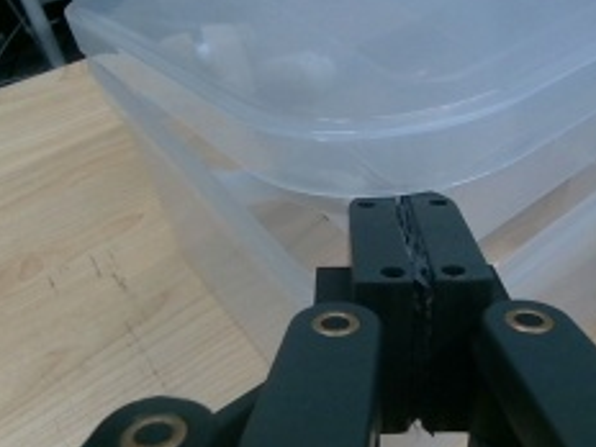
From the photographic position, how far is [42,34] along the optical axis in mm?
1547

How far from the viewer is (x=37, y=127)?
376 mm

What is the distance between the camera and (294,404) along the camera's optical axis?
2.45 inches

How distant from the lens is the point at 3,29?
1.84m

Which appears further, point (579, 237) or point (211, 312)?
point (211, 312)

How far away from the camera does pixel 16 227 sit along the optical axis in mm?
309

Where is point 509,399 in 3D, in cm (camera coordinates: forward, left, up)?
(6.7, -2.7, -2.2)

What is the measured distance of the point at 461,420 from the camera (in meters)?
0.09

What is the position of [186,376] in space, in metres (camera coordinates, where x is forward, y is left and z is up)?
(0.232, 0.045, -0.063)

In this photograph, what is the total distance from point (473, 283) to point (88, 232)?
0.26m

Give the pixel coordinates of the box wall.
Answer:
(240, 250)

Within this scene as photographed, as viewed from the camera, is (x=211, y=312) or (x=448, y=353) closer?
(x=448, y=353)

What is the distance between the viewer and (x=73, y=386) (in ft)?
0.77

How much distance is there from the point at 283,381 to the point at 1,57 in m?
1.99

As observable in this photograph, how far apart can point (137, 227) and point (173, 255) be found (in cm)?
3.1

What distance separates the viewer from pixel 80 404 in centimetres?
22.9

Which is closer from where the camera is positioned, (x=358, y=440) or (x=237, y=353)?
(x=358, y=440)

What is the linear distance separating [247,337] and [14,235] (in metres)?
0.15
